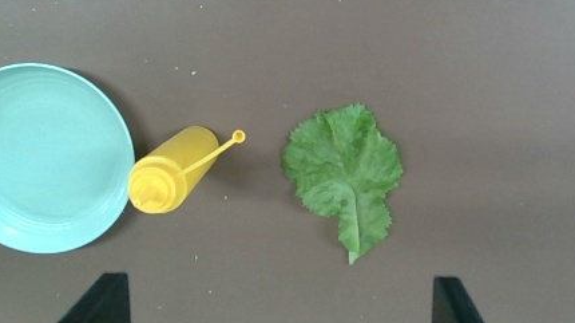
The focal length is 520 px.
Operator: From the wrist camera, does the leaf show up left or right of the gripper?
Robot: Right for the leaf.
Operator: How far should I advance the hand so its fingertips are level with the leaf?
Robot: Close to 37.5 centimetres.
